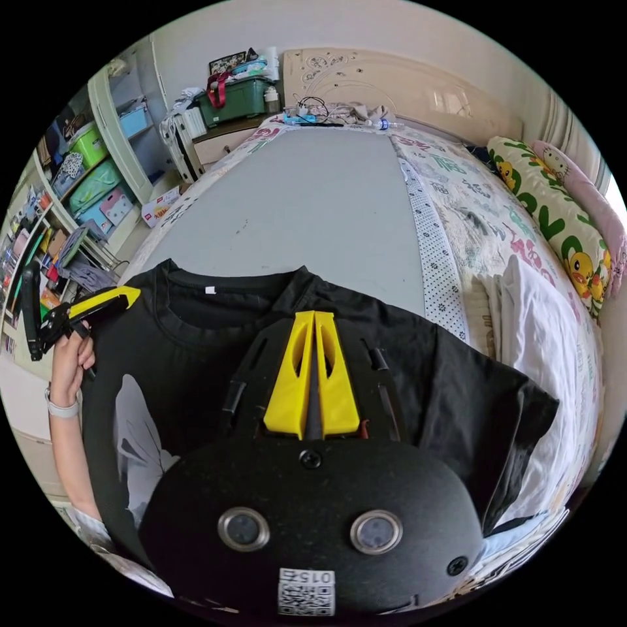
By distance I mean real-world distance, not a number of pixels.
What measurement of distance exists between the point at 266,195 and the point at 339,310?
31.4 centimetres

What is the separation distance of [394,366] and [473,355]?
0.122 m

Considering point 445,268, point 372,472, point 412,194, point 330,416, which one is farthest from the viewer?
point 412,194

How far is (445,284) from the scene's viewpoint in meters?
0.232

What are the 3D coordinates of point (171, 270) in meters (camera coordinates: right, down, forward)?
(-0.238, -0.083, 0.248)

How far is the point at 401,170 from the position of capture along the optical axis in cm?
38.9

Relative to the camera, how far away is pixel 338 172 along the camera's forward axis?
37.0cm

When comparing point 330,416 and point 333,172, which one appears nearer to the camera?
point 330,416

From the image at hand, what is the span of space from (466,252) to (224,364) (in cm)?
42.8

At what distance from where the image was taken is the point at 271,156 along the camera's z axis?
1.477 ft

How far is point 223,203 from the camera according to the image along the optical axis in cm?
33.6

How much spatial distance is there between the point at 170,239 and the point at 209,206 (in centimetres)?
11.8

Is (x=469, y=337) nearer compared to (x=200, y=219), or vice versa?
(x=469, y=337)

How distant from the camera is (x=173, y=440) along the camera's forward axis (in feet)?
0.500

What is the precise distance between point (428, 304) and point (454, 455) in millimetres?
191

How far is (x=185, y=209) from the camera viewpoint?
1.245 ft

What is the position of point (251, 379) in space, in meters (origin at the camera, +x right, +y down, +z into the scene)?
(-0.027, 0.025, 0.075)

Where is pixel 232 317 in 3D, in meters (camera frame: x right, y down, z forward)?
(-0.100, -0.003, 0.214)

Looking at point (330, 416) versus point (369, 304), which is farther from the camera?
point (369, 304)

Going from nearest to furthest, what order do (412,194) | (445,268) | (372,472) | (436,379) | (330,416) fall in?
1. (372,472)
2. (330,416)
3. (436,379)
4. (445,268)
5. (412,194)

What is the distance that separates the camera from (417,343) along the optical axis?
18.4 centimetres

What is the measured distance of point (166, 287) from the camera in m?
0.234

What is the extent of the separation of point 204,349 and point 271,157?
60.2 cm
